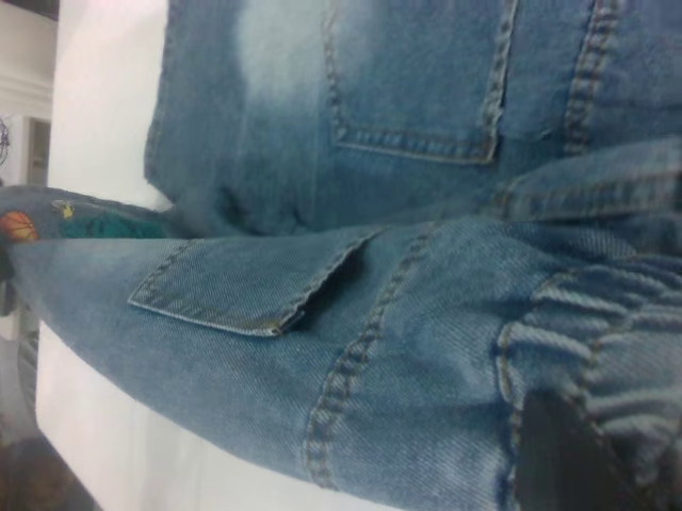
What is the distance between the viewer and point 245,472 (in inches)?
16.98

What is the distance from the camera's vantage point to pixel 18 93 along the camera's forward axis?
3.003ft

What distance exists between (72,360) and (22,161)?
3.191 feet

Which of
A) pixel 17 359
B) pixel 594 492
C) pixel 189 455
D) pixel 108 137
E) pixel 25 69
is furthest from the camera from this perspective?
pixel 17 359

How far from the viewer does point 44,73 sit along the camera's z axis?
3.006 ft

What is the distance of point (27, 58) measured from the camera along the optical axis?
89.7 centimetres

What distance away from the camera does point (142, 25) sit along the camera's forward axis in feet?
2.028

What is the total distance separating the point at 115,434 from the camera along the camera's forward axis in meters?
0.628

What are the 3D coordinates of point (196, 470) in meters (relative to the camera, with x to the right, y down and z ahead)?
(-0.104, 0.157, 0.490)

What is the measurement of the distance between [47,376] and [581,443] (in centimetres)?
84.3

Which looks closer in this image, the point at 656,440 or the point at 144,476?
the point at 656,440

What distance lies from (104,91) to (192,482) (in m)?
0.429

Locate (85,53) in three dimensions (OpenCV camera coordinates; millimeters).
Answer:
(-288, -241, 757)

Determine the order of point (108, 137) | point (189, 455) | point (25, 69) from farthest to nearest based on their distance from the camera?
point (25, 69) > point (108, 137) > point (189, 455)

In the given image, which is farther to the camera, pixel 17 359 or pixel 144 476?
pixel 17 359

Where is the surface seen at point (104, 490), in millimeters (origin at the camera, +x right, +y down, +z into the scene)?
(-228, 228, 649)

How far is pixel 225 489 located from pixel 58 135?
22.84 inches

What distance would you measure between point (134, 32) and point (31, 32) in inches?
14.48

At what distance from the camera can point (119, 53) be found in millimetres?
665

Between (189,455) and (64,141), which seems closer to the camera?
(189,455)

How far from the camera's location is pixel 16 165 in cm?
157.9

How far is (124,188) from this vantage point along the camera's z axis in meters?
0.645
